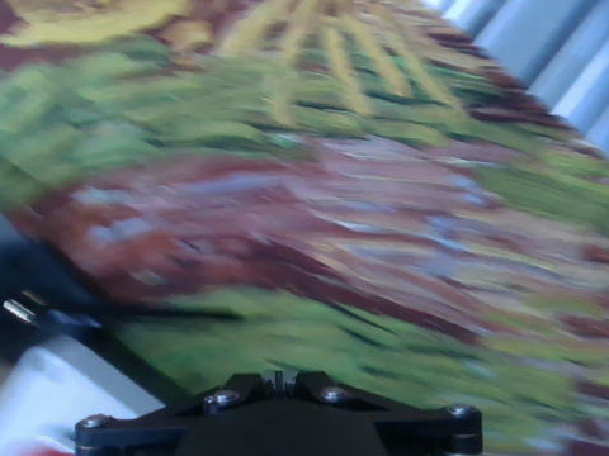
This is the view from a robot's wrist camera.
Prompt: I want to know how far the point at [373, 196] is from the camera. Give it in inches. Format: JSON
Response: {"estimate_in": 12.6}

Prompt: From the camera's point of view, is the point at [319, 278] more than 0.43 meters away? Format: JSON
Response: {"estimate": false}

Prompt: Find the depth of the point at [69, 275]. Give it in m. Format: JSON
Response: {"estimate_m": 0.312}

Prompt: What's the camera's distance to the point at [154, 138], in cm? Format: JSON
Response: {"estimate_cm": 31.9}

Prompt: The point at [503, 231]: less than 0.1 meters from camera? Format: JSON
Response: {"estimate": false}

